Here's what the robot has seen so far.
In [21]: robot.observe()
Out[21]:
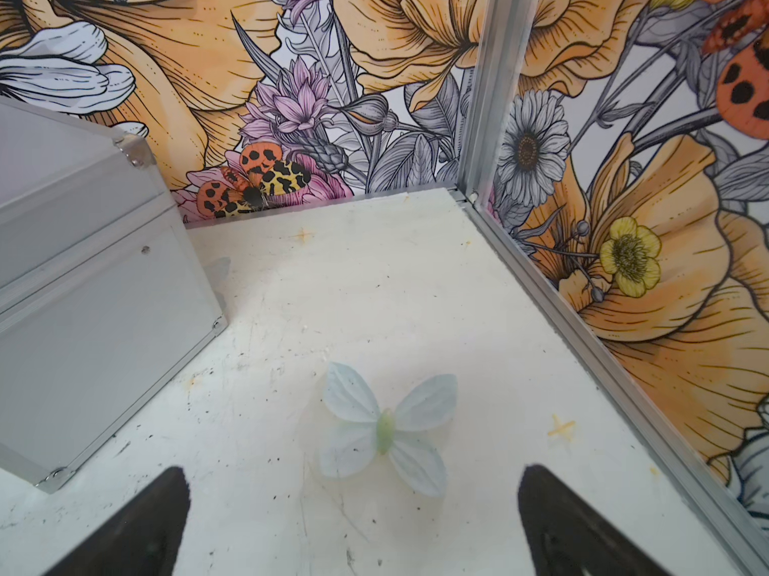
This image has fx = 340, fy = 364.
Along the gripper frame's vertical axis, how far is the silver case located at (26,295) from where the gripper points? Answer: up by 0.7 centimetres
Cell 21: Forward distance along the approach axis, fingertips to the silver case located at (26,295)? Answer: 9.6 centimetres
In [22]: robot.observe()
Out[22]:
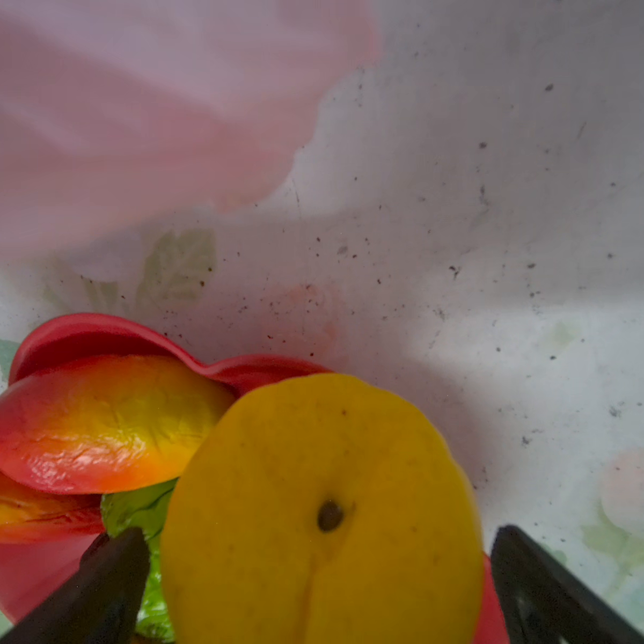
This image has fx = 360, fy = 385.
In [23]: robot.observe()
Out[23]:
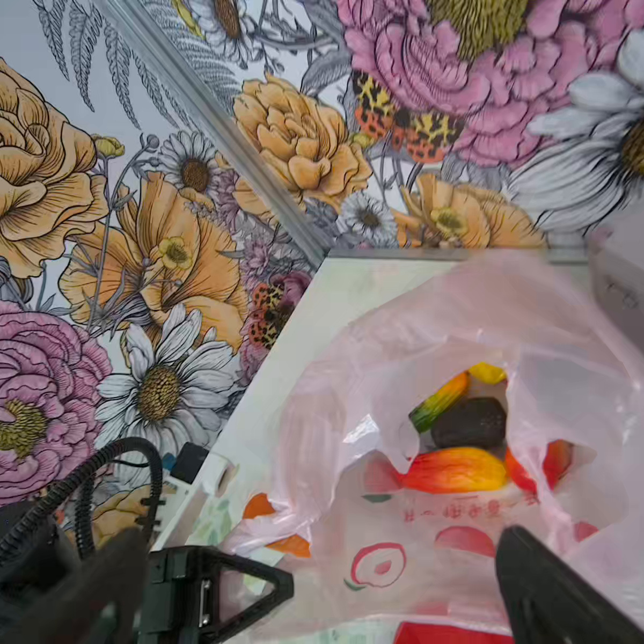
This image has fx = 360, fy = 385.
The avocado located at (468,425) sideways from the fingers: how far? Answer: right by 16.7 centimetres
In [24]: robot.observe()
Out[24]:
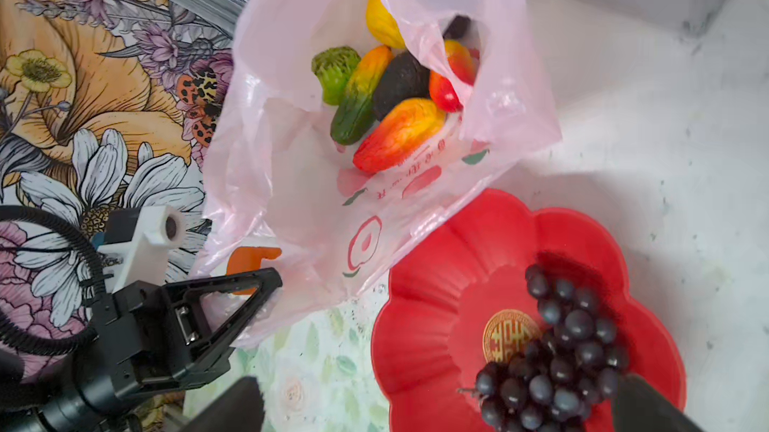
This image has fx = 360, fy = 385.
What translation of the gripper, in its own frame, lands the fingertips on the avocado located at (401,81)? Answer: left by 3.6 centimetres / up by 0.7 centimetres / forward by 35.0 centimetres
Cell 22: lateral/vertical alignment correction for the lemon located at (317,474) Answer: right by 0.0 centimetres / up by 3.0 centimetres
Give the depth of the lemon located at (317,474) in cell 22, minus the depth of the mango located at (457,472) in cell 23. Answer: -30.8 centimetres
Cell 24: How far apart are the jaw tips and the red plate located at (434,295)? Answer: 27.2 centimetres
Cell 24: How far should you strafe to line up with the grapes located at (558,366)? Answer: right by 8.9 centimetres
